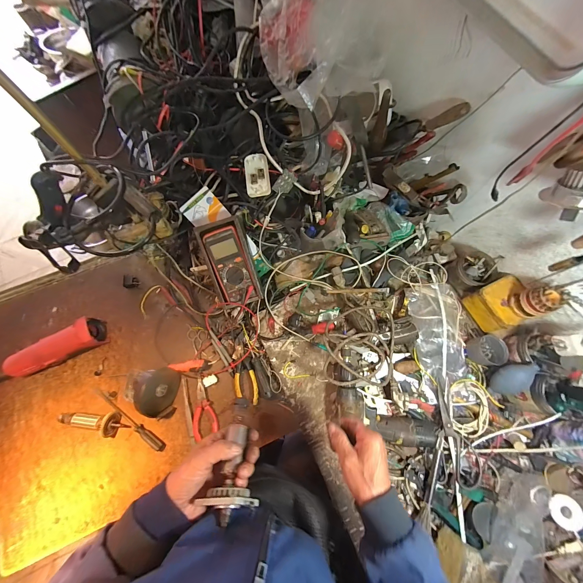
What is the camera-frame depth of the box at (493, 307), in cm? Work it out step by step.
Opposite edges: (470, 316), (524, 287)
Actual size parallel to the image plane ~ 14.7 cm
Size in pixels = sqrt((524 - 470)**2 + (316 - 287)**2) = 61 px
Focal length ~ 250 px
Depth = focal length * actual size / size in pixels = 250 * 14.7 / 61 = 60.2 cm
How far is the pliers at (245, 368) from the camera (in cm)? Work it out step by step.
Opposite edges: (242, 332), (254, 405)
Actual size parallel to the image plane ~ 18.6 cm
Size in pixels = sqrt((254 - 242)**2 + (405 - 332)**2) = 74 px
Depth = focal length * actual size / size in pixels = 250 * 18.6 / 74 = 62.8 cm
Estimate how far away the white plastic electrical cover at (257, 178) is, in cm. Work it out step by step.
Opposite edges: (254, 153), (259, 197)
Actual size parallel to the image plane ~ 11.2 cm
Size in pixels = sqrt((259 - 254)**2 + (197 - 153)**2) = 44 px
Depth = focal length * actual size / size in pixels = 250 * 11.2 / 44 = 63.6 cm
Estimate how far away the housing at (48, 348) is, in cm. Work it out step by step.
Opposite edges: (1, 371), (106, 324)
Actual size parallel to the image plane ~ 28.0 cm
Size in pixels = sqrt((106 - 1)**2 + (371 - 324)**2) = 115 px
Depth = focal length * actual size / size in pixels = 250 * 28.0 / 115 = 60.9 cm
